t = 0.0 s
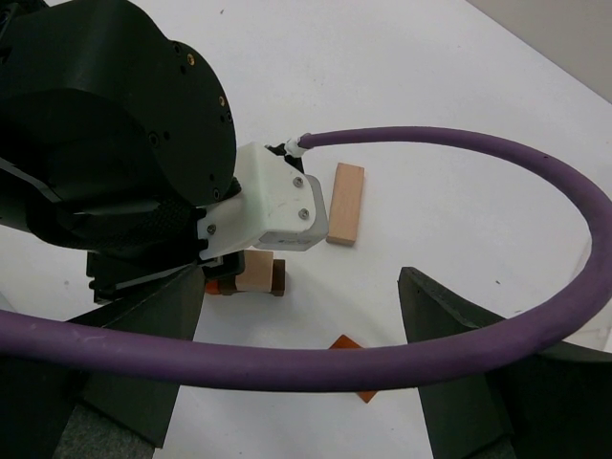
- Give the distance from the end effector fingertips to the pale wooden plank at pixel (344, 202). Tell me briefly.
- The fingertips are 0.255 meters from the pale wooden plank at pixel (344, 202).
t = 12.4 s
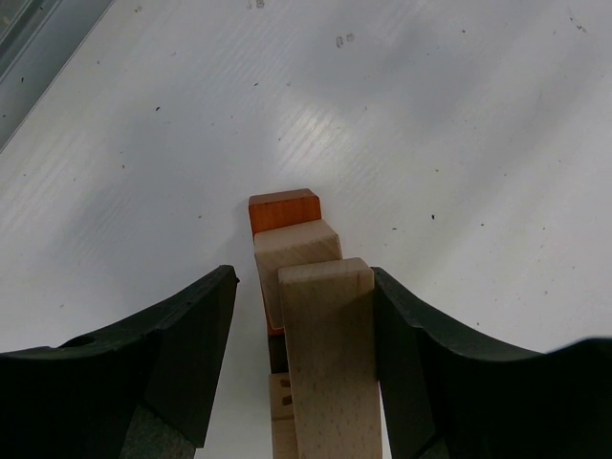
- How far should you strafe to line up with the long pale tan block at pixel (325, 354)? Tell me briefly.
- From here, 0.010 meters right.
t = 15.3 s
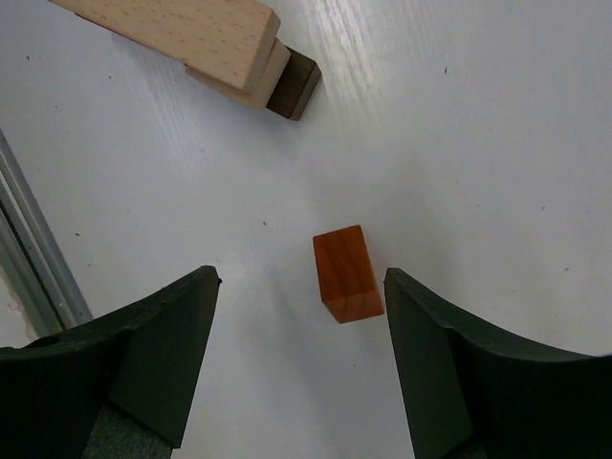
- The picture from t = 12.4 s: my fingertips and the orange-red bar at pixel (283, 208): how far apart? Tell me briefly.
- 0.028 meters from the fingertips.
